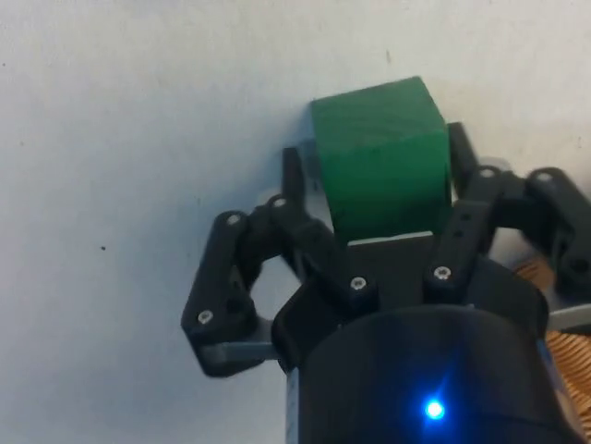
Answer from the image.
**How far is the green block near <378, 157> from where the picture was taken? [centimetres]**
20.9 centimetres

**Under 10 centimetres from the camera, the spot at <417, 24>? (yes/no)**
no

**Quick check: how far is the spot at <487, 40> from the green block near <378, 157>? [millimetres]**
77 millimetres

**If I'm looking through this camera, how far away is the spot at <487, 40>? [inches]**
9.3 inches

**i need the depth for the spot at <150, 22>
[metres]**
0.226 metres

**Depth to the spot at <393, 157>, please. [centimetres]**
20.9 centimetres

